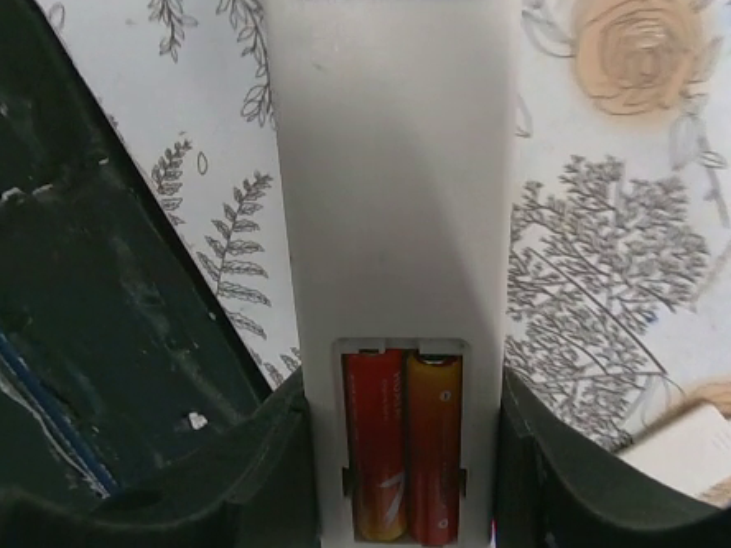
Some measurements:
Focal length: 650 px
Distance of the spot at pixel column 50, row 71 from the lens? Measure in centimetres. Approximately 15.8 centimetres.
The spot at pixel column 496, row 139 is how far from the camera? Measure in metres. 0.094 metres from the camera.
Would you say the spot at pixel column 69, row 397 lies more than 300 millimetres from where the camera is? no
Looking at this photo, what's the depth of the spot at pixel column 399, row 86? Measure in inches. Its depth is about 3.6 inches.
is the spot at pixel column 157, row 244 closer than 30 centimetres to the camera yes
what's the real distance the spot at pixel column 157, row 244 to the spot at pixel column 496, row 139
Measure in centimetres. approx 10.6 centimetres
